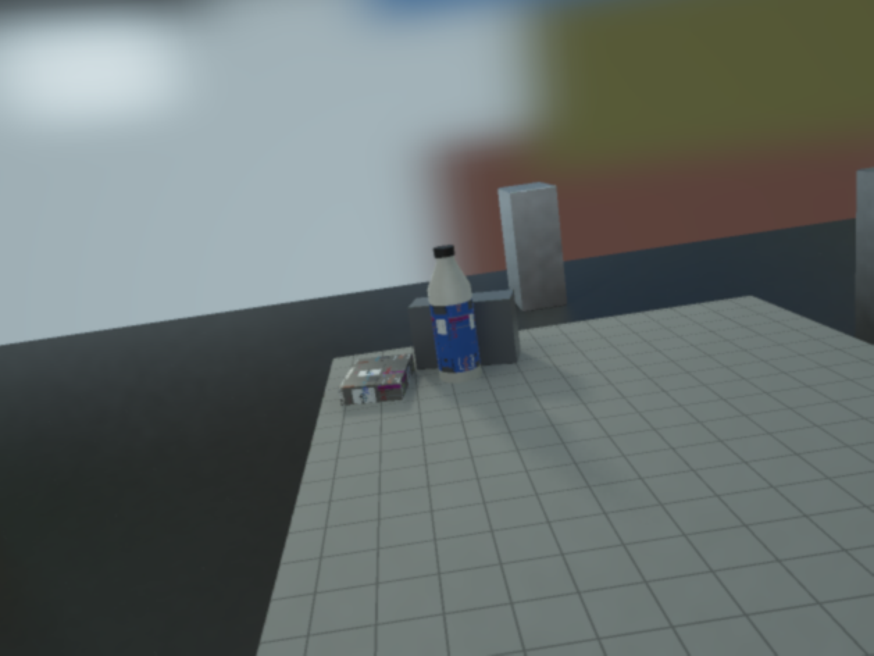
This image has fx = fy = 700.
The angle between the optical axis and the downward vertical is 75 degrees.
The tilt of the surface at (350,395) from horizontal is 89 degrees.
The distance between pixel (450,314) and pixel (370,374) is 14.7 cm.
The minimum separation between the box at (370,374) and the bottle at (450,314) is 4.5 cm.
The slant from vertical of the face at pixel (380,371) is 90 degrees.
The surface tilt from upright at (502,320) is 0 degrees.
